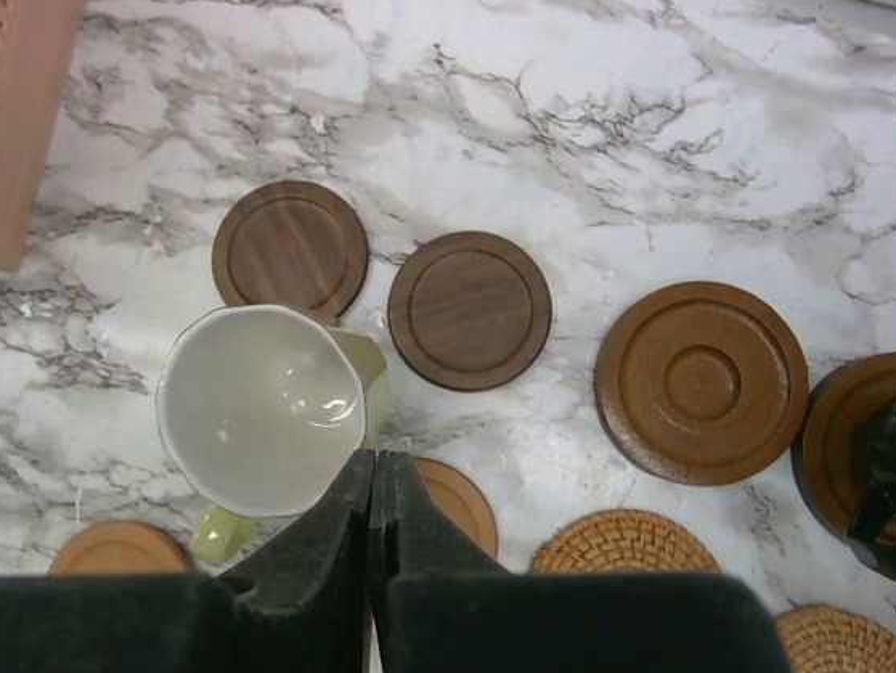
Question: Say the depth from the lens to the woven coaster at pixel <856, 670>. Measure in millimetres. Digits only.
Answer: 320

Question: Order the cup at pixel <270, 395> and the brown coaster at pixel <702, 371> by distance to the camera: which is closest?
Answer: cup

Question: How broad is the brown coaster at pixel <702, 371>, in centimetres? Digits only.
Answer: 10.9

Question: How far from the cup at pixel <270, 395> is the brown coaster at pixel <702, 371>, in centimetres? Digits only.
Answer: 23.1

